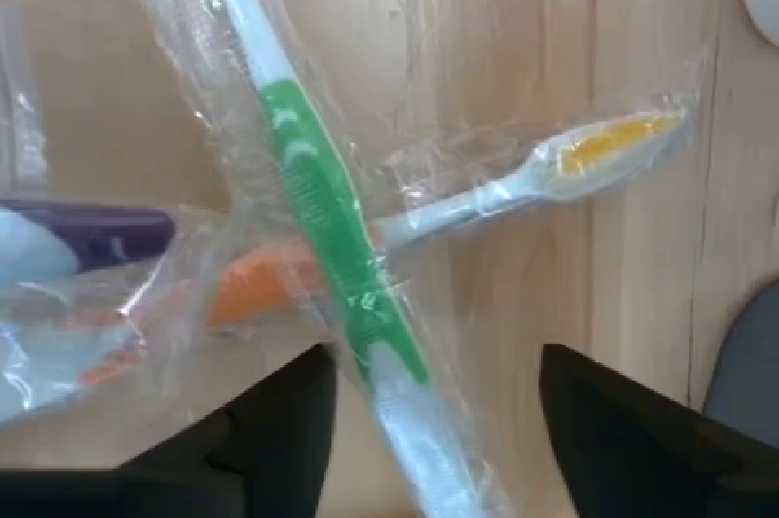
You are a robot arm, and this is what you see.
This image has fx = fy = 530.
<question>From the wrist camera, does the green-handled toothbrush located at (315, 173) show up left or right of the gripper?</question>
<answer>left</answer>
